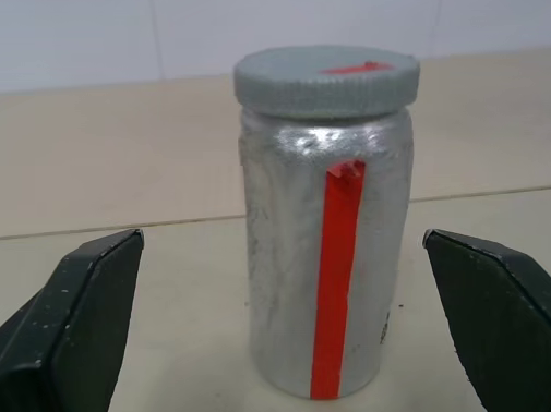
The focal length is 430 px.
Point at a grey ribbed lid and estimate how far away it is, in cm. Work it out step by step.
Position in the image: (315, 81)
Opposite edges: (235, 82), (417, 82)
Apparent span = 417 - 235 = 182 px
Real span ≈ 4.7 cm
Distance = focal length × real span / apparent span = 430 × 4.7 / 182 = 11.1 cm
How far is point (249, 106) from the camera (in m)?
0.12
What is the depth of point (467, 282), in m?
0.09
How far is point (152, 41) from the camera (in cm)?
58.3
